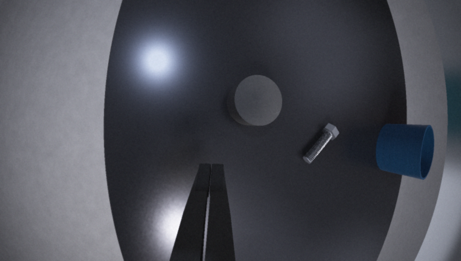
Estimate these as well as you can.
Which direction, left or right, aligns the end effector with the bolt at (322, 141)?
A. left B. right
B

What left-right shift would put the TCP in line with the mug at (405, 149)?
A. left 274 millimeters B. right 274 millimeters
B

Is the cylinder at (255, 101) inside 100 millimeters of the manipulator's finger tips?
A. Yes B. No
A

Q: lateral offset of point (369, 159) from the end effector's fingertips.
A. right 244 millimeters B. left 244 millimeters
A

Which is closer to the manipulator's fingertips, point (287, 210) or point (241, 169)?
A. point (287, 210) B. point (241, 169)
B

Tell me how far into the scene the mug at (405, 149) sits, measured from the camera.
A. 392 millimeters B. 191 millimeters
B

